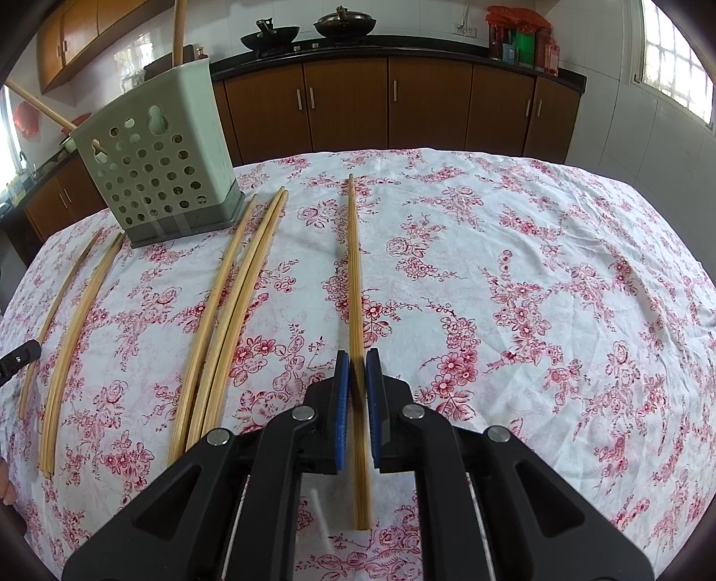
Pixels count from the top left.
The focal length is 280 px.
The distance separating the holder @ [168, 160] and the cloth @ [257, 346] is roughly 6 inches.
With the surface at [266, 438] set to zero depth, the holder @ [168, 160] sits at 4 inches.
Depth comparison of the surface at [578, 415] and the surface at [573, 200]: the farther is the surface at [573, 200].
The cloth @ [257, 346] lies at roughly 5 inches from the camera.
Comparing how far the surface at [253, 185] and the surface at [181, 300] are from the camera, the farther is the surface at [253, 185].
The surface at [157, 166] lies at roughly 6 inches from the camera.
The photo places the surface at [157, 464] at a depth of 4 inches.
